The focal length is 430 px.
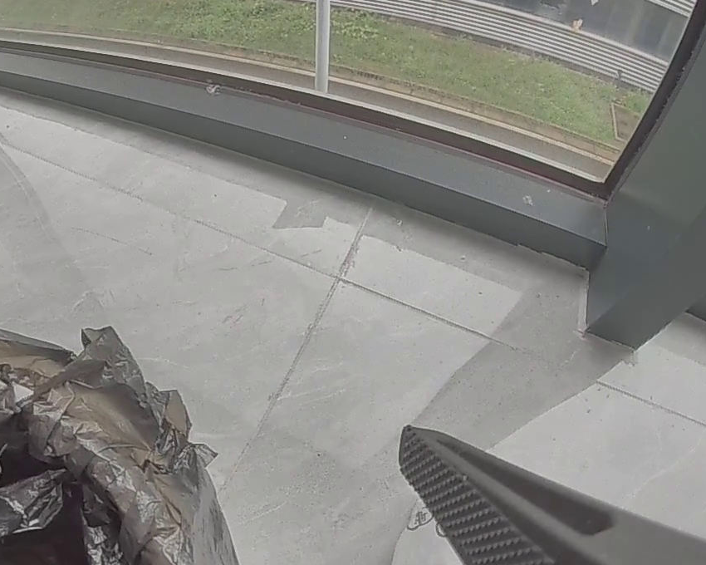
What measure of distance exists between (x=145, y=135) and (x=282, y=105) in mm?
205

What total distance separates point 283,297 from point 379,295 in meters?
0.10

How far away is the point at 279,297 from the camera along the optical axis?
1.418 ft

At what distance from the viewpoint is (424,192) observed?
49.2 centimetres

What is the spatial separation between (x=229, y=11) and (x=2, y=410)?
1.672 feet

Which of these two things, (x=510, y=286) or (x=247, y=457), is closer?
(x=247, y=457)

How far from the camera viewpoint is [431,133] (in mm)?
515

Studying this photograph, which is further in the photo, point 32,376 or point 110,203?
point 110,203

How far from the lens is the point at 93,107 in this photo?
0.55 meters

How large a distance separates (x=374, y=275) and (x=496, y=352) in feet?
0.47

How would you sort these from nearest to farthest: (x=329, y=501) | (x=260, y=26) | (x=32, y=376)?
1. (x=32, y=376)
2. (x=329, y=501)
3. (x=260, y=26)

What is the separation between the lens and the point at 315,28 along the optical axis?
44.6 cm

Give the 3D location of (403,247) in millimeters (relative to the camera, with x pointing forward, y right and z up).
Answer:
(485, 55, 37)

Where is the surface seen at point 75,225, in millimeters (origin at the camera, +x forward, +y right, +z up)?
(441, -332, 64)

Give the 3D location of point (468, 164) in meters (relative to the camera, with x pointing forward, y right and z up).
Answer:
(0.495, 0.136, 0.128)

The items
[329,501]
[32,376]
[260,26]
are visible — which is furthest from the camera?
[260,26]

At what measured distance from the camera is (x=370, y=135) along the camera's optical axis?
1.670ft

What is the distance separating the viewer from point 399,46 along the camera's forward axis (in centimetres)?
44.3

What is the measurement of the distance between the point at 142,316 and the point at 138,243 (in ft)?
0.32

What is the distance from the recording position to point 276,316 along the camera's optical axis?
16.61 inches

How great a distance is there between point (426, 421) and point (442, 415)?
18 mm

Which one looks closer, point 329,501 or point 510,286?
point 329,501

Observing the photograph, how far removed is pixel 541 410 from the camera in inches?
16.09
